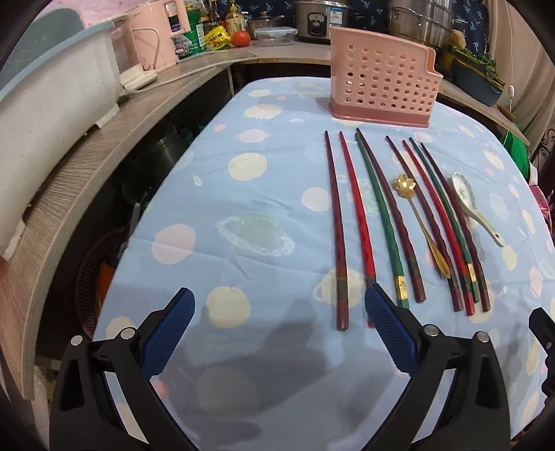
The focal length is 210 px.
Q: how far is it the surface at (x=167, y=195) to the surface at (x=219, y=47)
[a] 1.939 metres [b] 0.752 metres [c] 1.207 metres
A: b
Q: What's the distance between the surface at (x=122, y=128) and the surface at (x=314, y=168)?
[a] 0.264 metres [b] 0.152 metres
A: a
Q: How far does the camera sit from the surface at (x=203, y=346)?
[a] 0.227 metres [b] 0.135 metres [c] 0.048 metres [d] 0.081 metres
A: b
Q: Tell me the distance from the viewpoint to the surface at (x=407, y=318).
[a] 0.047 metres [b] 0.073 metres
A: b
